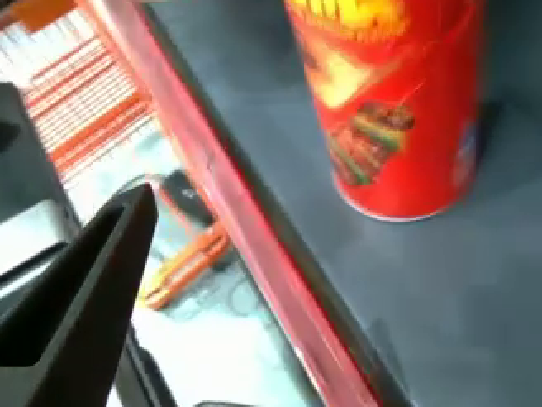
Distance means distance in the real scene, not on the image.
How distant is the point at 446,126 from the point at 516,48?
0.127m

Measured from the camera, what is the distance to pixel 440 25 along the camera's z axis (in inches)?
6.22

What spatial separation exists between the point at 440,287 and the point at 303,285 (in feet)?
0.199

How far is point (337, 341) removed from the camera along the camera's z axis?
225mm

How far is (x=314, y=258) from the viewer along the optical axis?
0.247m

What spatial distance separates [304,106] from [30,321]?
0.232 meters

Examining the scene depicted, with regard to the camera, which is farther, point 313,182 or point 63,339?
point 313,182

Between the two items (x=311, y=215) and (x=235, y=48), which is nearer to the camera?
(x=311, y=215)

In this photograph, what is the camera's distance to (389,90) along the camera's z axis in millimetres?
175

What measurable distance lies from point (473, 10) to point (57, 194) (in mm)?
401

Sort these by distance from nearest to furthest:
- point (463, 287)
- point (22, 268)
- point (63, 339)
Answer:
point (63, 339) < point (463, 287) < point (22, 268)

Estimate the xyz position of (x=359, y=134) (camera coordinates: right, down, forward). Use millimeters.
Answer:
(33, -25, 199)

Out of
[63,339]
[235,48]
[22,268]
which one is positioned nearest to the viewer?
[63,339]

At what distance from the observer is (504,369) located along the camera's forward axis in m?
0.200

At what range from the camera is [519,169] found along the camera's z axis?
0.806ft

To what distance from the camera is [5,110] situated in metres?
0.542

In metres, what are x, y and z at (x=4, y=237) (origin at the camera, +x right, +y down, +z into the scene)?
(-0.210, 0.027, 0.452)

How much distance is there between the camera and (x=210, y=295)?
1.329 metres

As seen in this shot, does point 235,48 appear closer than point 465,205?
No

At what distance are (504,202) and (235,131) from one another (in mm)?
147

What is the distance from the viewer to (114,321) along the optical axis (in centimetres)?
10.1

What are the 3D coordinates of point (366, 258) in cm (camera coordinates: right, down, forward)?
(4.3, 2.5, 24.1)

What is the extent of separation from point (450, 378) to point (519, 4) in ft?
0.730
